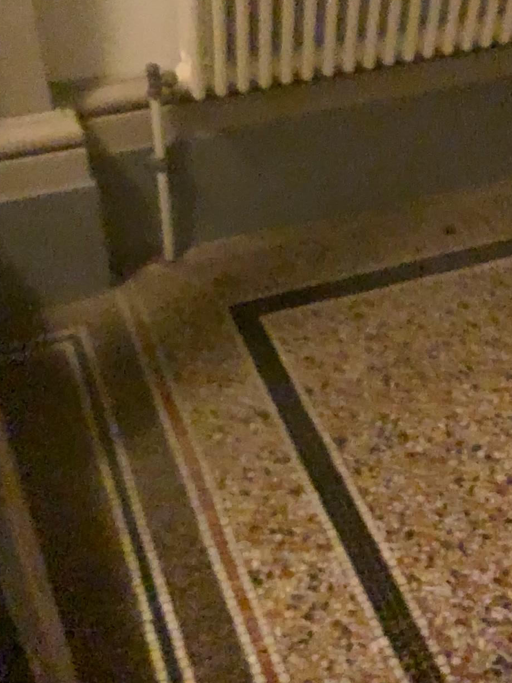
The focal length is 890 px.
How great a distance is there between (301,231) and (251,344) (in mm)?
386

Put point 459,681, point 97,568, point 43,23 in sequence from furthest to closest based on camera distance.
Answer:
point 43,23 > point 97,568 > point 459,681

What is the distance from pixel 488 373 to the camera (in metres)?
1.80

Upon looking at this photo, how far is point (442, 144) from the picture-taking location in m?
2.13

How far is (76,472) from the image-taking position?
63.8 inches

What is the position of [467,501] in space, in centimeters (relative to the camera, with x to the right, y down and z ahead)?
(37, 28, 158)

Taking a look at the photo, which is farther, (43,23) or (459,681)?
(43,23)

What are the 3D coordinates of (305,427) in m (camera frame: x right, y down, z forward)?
(0.09, 0.16, 1.70)

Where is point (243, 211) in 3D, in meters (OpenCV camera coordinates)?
(-0.03, -0.30, 2.05)

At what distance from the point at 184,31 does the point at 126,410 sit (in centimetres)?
75

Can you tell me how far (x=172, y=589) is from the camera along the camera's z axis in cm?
146

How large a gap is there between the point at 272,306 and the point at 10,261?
55 cm

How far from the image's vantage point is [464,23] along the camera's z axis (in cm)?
183

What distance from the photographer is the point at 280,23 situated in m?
1.70

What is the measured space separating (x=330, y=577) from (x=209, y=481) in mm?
277

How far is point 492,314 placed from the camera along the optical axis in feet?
6.31

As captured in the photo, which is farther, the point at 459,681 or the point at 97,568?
the point at 97,568

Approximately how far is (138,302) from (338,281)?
17.5 inches

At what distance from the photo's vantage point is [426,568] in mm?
1492

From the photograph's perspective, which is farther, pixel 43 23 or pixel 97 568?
pixel 43 23

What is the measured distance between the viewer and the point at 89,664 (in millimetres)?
1371

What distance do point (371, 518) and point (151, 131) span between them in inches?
34.9

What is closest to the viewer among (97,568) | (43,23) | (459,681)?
(459,681)
